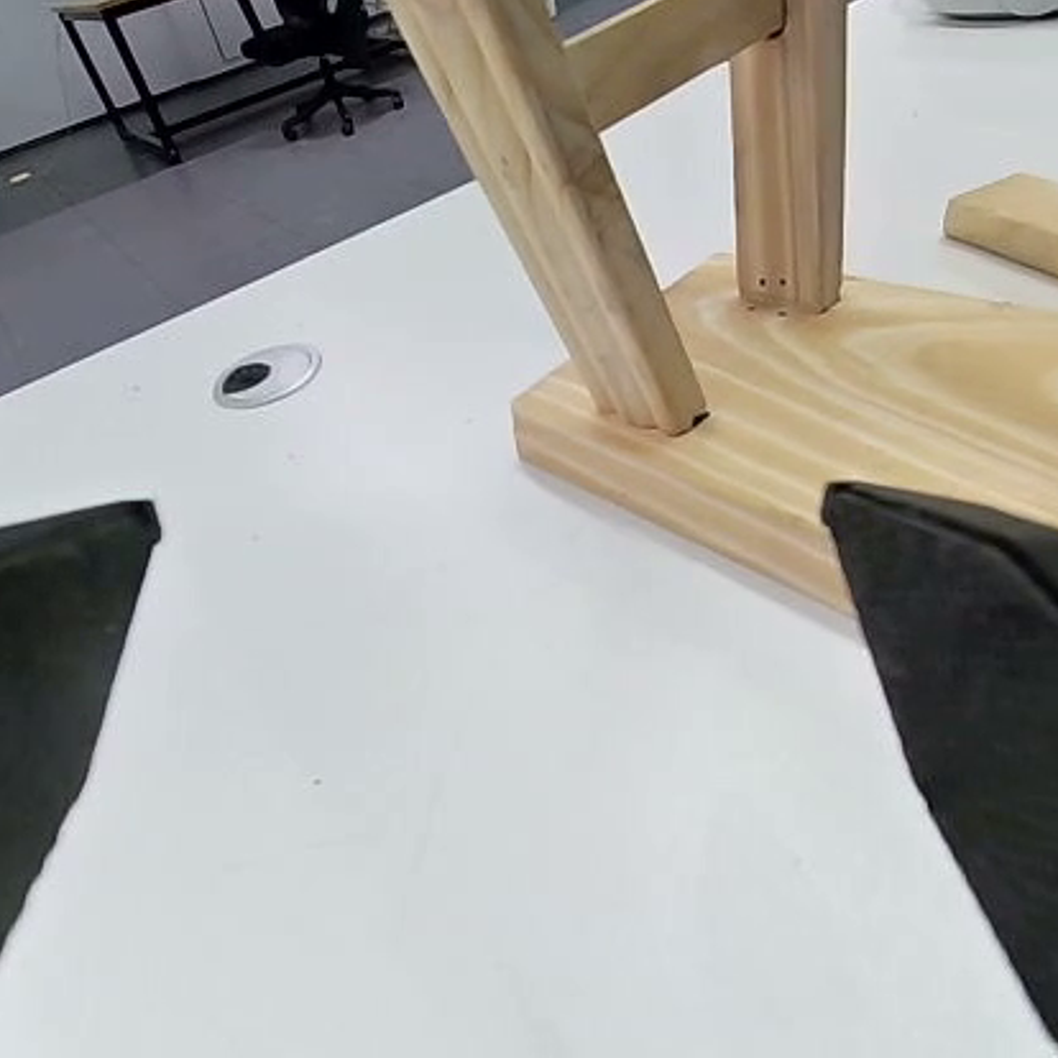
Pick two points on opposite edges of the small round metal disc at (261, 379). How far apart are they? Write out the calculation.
Real span: about 5.9 cm
Endpoints: (215, 398), (319, 356)
Span in the image = sqrt((319 - 215)^2 + (398 - 356)^2) = 112 px
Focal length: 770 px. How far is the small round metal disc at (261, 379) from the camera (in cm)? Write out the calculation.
Depth = focal length * real span / span in the image = 770 * 5.9 / 112 = 40.6 cm
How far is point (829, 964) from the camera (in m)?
0.162
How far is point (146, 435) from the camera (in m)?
0.389
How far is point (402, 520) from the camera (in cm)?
29.8
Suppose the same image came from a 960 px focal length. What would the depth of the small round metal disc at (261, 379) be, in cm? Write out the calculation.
Depth = focal length * real span / span in the image = 960 * 5.9 / 112 = 50.6 cm
